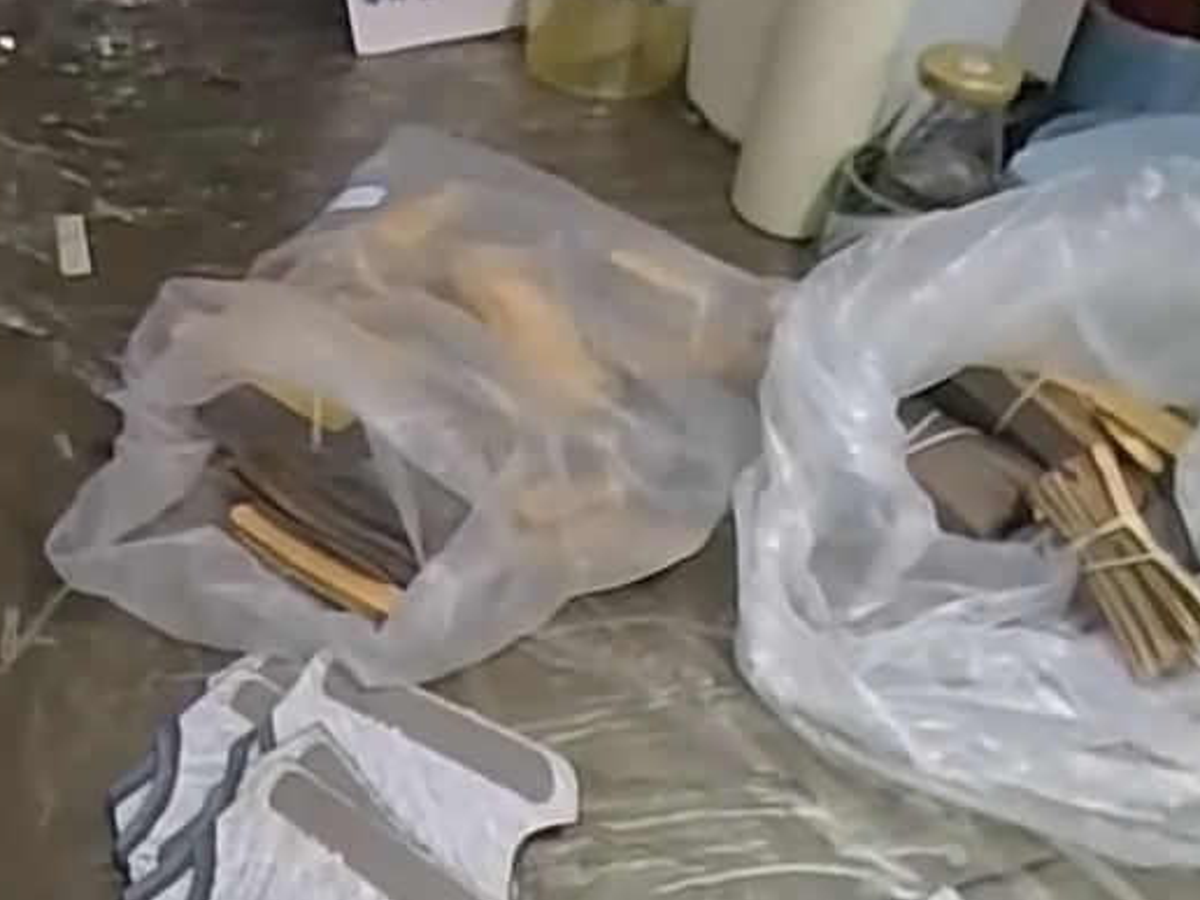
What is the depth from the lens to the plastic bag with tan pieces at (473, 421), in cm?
59.9
